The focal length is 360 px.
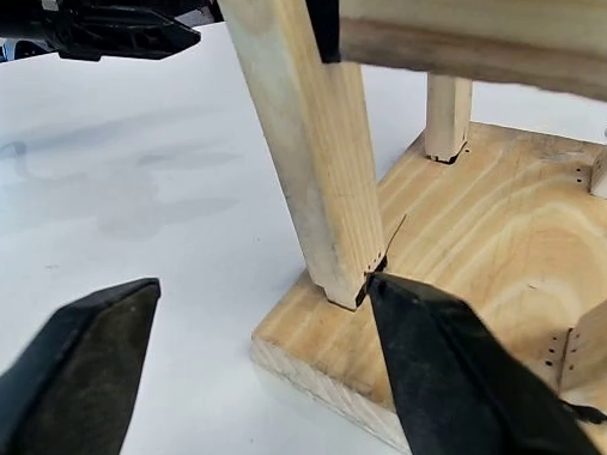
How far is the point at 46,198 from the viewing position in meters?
0.280

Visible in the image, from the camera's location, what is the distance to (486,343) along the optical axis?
0.064m

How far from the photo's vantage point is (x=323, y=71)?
9.5 centimetres

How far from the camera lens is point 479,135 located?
0.255m

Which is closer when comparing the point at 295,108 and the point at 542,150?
the point at 295,108

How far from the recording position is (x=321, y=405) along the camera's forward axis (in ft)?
0.470

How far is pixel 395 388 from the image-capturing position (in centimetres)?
8.5

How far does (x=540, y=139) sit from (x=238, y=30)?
0.231 metres

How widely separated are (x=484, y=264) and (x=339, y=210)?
0.095m

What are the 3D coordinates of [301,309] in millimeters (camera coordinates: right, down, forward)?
(-1, 36, 158)

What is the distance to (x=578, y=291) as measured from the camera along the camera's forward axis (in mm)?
162

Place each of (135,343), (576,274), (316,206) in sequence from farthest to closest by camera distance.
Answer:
(576,274), (316,206), (135,343)

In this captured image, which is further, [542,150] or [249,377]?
[542,150]

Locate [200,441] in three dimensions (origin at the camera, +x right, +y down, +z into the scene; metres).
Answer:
(-0.040, 0.083, 0.135)

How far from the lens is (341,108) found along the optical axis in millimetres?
105

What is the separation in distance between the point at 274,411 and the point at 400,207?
0.413 ft

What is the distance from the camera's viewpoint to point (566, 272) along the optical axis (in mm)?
171

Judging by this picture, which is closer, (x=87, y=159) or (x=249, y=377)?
(x=249, y=377)

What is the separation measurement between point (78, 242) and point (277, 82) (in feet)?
0.693

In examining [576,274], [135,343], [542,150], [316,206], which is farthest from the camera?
[542,150]

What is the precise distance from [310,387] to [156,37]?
0.231 meters

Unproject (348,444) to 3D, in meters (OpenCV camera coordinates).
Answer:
(0.017, 0.080, 0.133)
